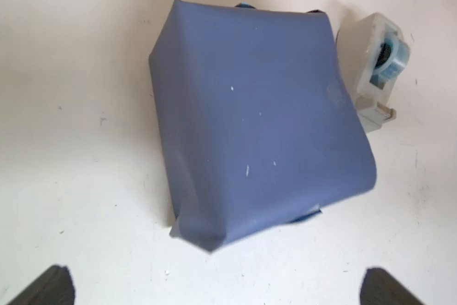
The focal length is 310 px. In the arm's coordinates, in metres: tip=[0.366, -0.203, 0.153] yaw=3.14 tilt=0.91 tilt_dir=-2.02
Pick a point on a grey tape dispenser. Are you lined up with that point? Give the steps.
Grey tape dispenser: pixel (370, 63)
Spot straight below the gripper: (116, 253)
Offset right in the image ~ 0.236 m
Offset up in the image ~ 0.164 m
Image right, in the arm's axes = (cos(yaw), sin(yaw)) = (cos(3.14), sin(3.14)) = (-1.000, 0.002)
Image up, in the arm's axes = (-sin(yaw), cos(yaw)) = (-0.002, -1.000)
Move = offset right * image right + offset up * image up = 0.236 * (-1.000, 0.002) + 0.164 * (-0.002, -1.000) = (-0.236, -0.164) m
New position = tip + move = (0.366, -0.203) + (-0.236, -0.164) = (0.130, -0.367) m
Distance to move = sqrt((-0.236)**2 + (-0.164)**2) = 0.287 m
Lined up (within 0.02 m)? 0.287 >= 0.02, so no
